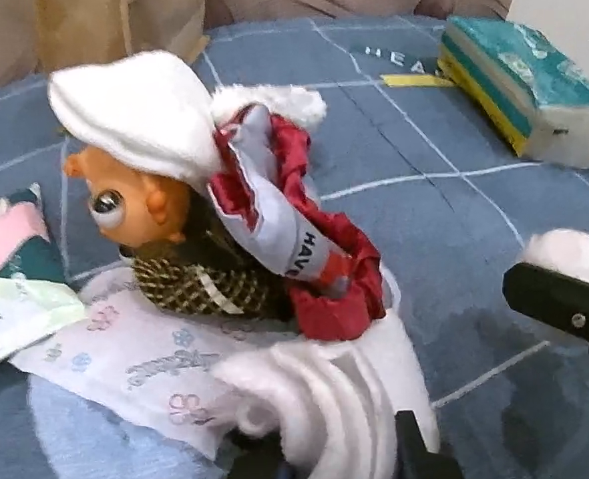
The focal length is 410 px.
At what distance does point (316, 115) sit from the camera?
8.34 inches

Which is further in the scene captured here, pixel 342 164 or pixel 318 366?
pixel 342 164

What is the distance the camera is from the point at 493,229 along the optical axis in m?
0.228

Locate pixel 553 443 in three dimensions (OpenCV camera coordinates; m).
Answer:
(0.118, 0.090, 0.142)

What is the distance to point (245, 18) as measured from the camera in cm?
40.8

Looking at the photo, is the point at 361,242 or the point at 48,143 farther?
the point at 48,143

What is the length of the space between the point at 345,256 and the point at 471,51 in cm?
28.0

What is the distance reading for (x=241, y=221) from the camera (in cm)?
12.1

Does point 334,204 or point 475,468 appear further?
point 334,204

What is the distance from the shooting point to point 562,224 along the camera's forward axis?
24.1 centimetres

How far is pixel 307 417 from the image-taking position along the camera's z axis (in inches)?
3.97

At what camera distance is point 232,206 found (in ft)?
0.429

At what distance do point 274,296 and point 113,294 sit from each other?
0.068 meters

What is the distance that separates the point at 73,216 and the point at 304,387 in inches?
7.05

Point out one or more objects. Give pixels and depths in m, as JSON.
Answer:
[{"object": "white folded sock", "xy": [345, 431], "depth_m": 0.100}]

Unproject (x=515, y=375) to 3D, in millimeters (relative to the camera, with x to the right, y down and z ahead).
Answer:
(104, 62, 165)

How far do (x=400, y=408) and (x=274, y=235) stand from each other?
0.063 m

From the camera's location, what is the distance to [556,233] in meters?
0.133
